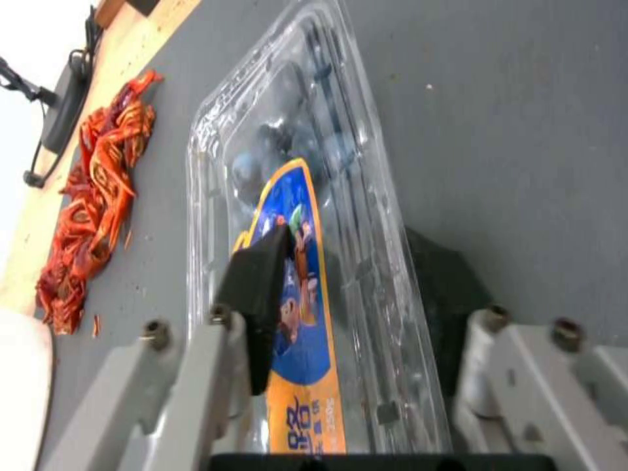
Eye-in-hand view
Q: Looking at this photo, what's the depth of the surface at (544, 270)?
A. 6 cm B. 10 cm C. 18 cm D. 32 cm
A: B
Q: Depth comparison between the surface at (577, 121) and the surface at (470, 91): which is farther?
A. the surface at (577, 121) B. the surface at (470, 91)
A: B
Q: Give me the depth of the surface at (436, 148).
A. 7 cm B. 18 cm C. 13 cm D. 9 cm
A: C
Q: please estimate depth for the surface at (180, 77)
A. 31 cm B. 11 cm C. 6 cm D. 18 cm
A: A
